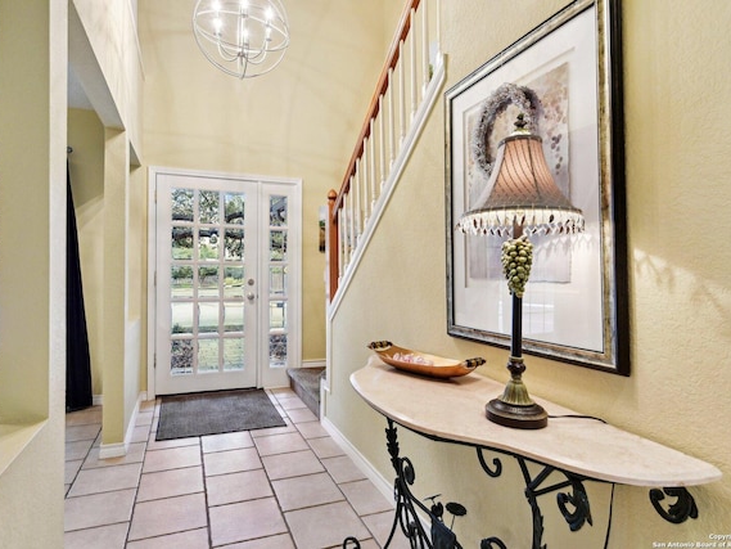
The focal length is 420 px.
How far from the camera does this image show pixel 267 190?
425 centimetres

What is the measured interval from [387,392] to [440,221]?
32.8 inches

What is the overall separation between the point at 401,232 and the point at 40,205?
1.51 meters

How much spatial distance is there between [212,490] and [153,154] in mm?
2994

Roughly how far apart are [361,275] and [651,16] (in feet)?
6.04

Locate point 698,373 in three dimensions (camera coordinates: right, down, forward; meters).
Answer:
(0.75, 0.22, 0.98)

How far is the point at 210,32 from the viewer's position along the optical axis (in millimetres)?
4085

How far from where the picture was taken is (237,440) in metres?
2.95

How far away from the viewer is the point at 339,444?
112 inches

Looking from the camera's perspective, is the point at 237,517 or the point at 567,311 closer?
the point at 567,311

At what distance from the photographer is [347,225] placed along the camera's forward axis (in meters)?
2.95

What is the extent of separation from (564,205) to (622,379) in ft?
1.61

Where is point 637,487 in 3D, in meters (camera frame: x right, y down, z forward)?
(0.68, 0.54, 1.09)

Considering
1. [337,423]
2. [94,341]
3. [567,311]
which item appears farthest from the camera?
[94,341]

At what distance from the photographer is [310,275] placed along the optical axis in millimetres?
4405

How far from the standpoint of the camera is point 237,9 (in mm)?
4109

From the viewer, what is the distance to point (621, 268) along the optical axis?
3.71ft

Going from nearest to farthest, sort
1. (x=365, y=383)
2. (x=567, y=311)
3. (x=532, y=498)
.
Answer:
(x=532, y=498) → (x=567, y=311) → (x=365, y=383)

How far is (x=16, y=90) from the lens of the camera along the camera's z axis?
49.4 inches

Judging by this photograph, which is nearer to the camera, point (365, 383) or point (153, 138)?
point (365, 383)

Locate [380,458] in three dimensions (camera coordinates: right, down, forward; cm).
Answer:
(8, 100, 232)

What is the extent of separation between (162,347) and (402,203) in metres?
2.88

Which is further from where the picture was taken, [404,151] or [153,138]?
[153,138]
